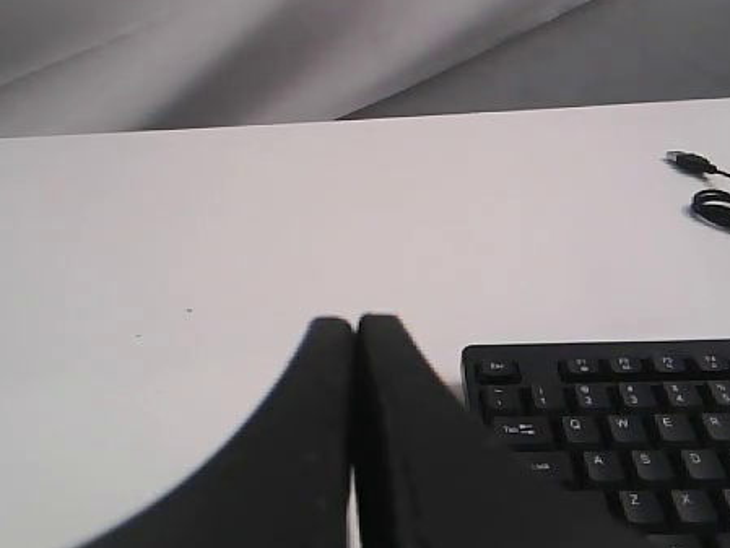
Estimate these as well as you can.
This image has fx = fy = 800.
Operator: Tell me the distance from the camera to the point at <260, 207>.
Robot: 532 mm
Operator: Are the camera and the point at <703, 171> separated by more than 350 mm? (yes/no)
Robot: yes
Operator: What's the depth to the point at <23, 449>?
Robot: 384 mm
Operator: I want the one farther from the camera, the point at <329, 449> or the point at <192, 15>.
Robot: the point at <192, 15>
